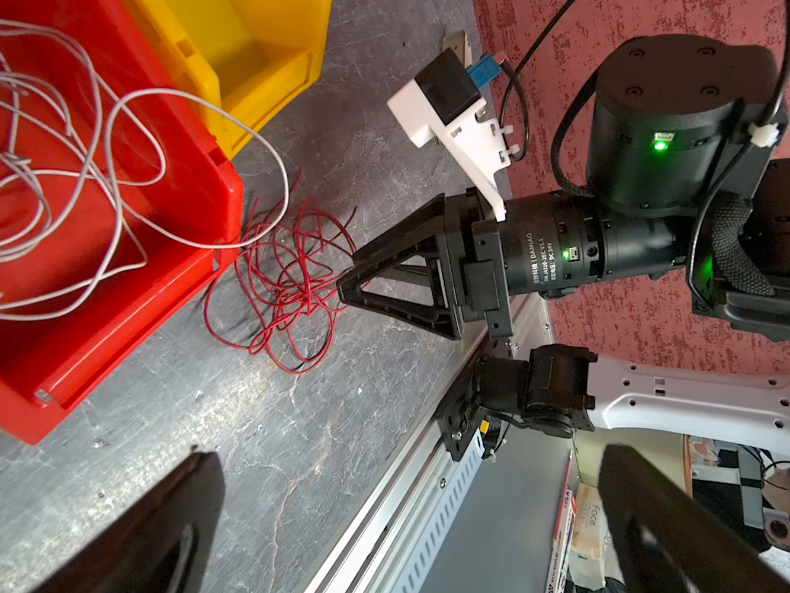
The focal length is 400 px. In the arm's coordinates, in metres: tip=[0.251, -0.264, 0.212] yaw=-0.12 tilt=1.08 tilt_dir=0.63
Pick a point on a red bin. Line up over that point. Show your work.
Red bin: at (142, 320)
Spot straight below the gripper: (105, 384)
Gap right in the image ≈ 0.001 m
Gap up in the image ≈ 0.031 m
Image right, in the arm's axes = (cos(yaw), sin(yaw)) = (cos(-0.12), sin(-0.12)) = (0.993, -0.120)
Image up, in the arm's axes = (-sin(yaw), cos(yaw)) = (0.120, 0.993)
Move = gap right * image right + gap up * image up = 0.001 * (0.993, -0.120) + 0.031 * (0.120, 0.993) = (0.005, 0.031) m
New position = tip + move = (0.251, -0.264) + (0.005, 0.031) = (0.256, -0.233) m
Distance to move = sqrt(0.005^2 + 0.031^2) = 0.031 m
Lined up to begin with (within 0.02 m)? 0.031 >= 0.02, so no
